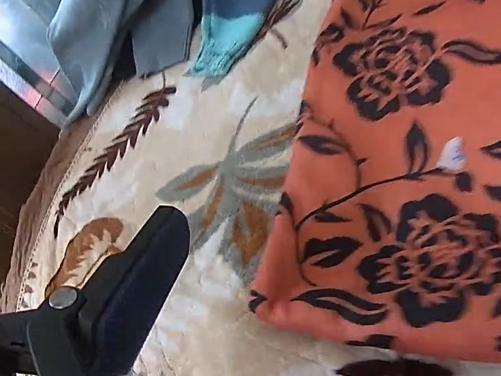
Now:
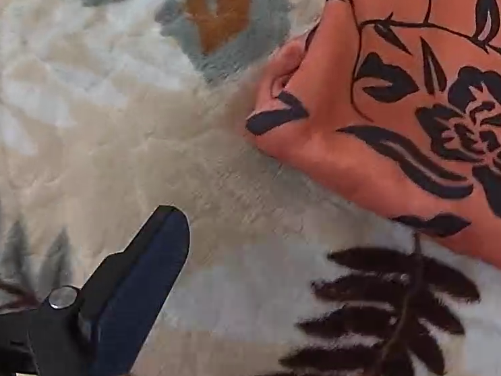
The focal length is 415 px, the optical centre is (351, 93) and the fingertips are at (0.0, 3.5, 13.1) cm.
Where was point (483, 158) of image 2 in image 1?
[408, 282]
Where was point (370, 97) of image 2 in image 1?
[319, 267]
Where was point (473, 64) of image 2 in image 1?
[412, 198]
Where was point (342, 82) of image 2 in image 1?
[287, 270]
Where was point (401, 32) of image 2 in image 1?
[338, 208]
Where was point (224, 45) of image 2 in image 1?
[254, 257]
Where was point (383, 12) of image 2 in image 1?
[318, 203]
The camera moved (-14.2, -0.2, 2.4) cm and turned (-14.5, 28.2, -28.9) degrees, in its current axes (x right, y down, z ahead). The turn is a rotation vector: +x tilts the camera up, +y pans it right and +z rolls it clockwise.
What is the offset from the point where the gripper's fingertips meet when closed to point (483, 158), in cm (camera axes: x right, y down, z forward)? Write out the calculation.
Same point in image 1: (408, 282)
Lens distortion: large, but it has little effect on this depth
With the camera's turn undone = (408, 282) rotated by (14.5, -28.2, 28.9) degrees = (131, 132)
Parallax in x = 131 - 483 = -352 px
Pixels from centre = 131 - 351 = -220 px
Depth = (focal length * move right - pixels from centre * move ahead) / parallax = (415 * (-14.2) - (-220) * 2.4) / (-352) = (-5893 - (-528)) / (-352) = -5365 / (-352) = 15.2 cm
Right of the camera ~ 5.0 cm
Down from the camera ~ 2.5 cm
Offset = (right, down, depth) - fingertips = (5.0, 2.5, 15.2) - (0.0, 3.5, 13.1) = (5.0, -1.0, 2.1) cm
Is that point where the fingertips would close? no
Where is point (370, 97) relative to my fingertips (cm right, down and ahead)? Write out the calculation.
Same point in image 1: (319, 267)
Lens distortion: large, but it has little effect on this depth
With the camera's turn undone = (319, 267) rotated by (14.5, -28.2, 28.9) degrees = (32, 82)
Parallax in x = 32 - 370 = -338 px
Pixels from centre = 32 - 351 = -319 px
Depth = (focal length * move right - pixels from centre * move ahead) / parallax = (415 * (-14.2) - (-319) * 2.4) / (-338) = (-5893 - (-765.6)) / (-338) = -5127.4 / (-338) = 15.2 cm
Right of the camera = (x - centre x) * depth / focal length = (370 - 351) * 15.2 / 415 = 0.7 cm
Down from the camera = (y - centre y) * depth / focal length = (97 - 93) * 15.2 / 415 = 0.1 cm
Offset = (right, down, depth) - fingertips = (0.7, 0.1, 15.2) - (0.0, 3.5, 13.1) = (0.7, -3.4, 2.1) cm
Is that point where the fingertips would close? no
